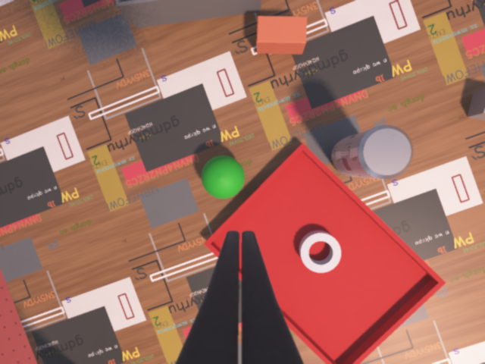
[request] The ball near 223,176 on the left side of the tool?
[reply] yes
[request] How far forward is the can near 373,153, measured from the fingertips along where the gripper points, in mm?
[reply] 174 millimetres
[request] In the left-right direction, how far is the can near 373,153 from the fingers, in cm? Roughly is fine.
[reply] right: 13 centimetres
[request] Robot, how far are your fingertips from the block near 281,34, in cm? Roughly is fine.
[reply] 33 centimetres
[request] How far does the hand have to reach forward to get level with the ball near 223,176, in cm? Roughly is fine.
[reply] 25 centimetres
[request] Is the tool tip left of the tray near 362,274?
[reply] yes
